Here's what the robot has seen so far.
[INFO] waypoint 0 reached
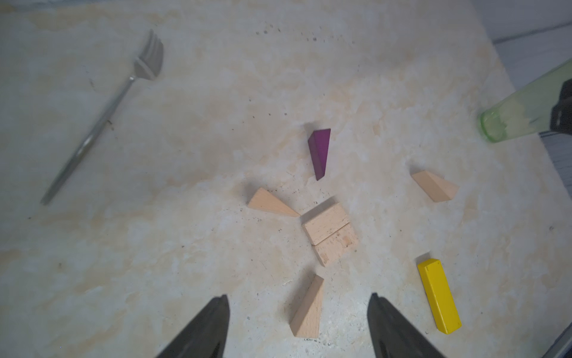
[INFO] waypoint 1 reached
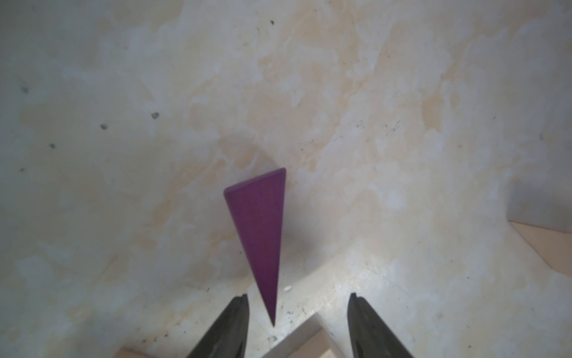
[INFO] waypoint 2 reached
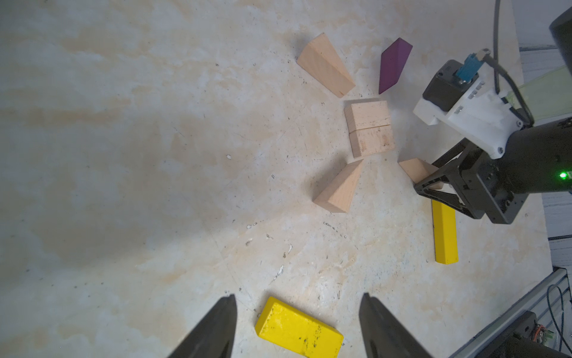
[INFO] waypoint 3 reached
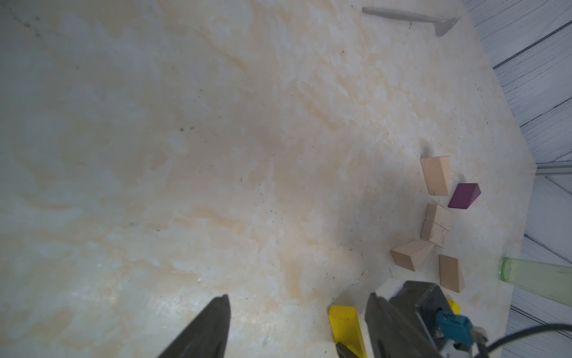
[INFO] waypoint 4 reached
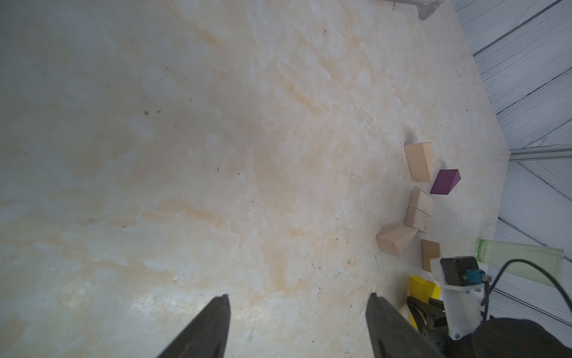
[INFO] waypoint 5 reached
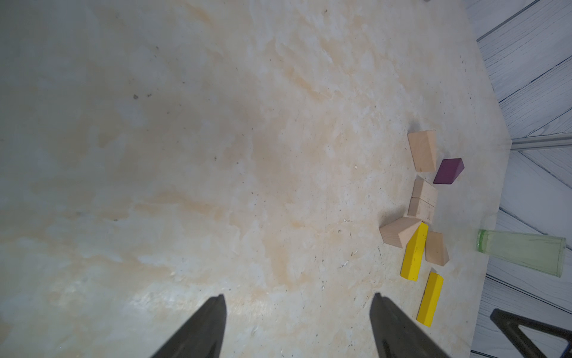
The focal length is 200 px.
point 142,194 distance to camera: 5.3 in
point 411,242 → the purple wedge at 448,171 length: 5.9 in
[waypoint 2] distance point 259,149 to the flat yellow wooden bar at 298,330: 6.4 in
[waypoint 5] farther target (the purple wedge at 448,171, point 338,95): the purple wedge at 448,171
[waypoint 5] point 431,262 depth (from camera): 14.4 in
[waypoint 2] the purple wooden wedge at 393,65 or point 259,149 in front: point 259,149
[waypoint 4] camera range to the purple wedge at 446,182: 14.6 in
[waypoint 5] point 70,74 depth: 4.5 in
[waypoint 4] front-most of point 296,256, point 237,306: point 237,306
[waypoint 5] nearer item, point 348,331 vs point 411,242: point 348,331
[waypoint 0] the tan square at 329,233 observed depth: 10.1 in
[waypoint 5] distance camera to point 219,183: 6.4 in
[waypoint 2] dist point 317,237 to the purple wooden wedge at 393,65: 8.7 in
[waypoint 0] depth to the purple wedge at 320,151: 10.1 in
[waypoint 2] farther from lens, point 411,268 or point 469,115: point 411,268
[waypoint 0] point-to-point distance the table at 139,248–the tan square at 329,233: 8.6 in
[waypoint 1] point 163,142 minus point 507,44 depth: -1.0 in
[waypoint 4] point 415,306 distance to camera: 12.8 in
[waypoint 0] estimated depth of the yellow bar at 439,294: 10.9 in
